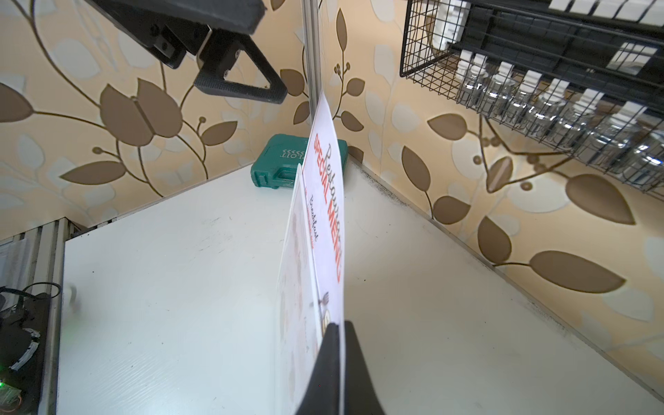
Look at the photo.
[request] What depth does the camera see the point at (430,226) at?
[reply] 55.2 cm
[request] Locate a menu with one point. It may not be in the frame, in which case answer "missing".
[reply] (328,216)
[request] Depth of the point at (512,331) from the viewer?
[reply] 40.0 cm
